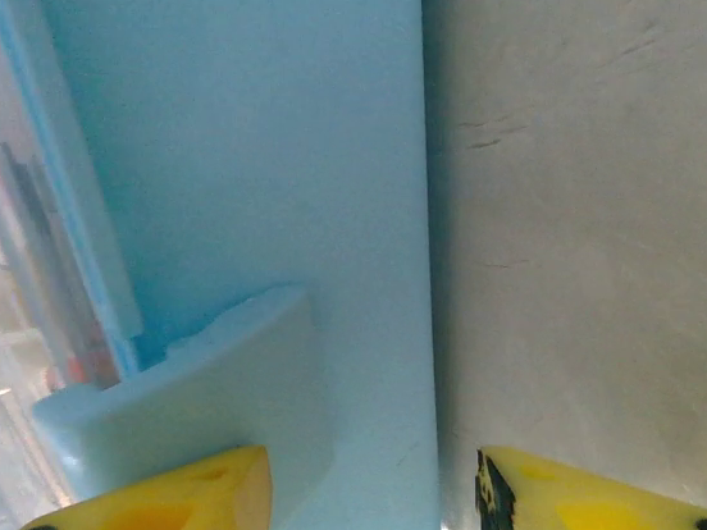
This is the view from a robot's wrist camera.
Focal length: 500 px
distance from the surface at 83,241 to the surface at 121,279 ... 0.3 inches
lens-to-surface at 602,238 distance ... 3.4 inches
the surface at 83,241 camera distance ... 2.8 inches
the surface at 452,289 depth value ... 5.3 inches
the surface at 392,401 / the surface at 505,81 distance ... 3.0 inches
